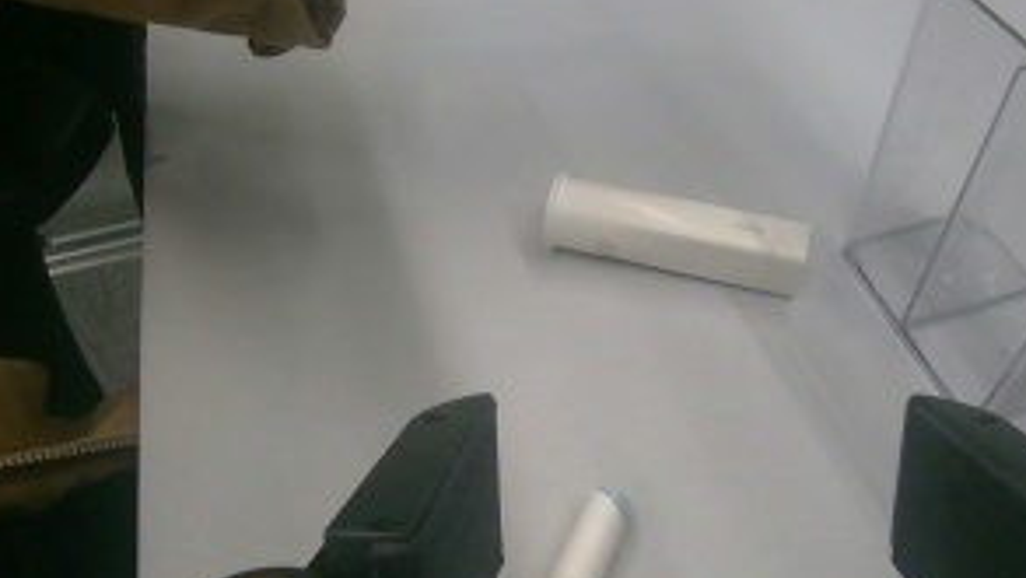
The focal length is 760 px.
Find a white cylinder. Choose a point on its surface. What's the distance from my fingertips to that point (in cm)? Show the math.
Where the fingertips would meet: pixel (676, 447), depth ≈ 11.2 cm
White cylinder: pixel (716, 243), depth ≈ 25.3 cm
Ahead = object depth − fingertip depth = 25.3 − 11.2 = 14.1 cm
Right of the fingertips ≈ 2.4 cm
Down from the fingertips ≈ -5.9 cm
Distance = √(ahead² + right² + down²) = √(14.1² + 2.4² + (-5.9)²) = 15.5 cm
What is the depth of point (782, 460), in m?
0.23
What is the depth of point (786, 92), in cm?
33.5
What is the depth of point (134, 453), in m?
0.25
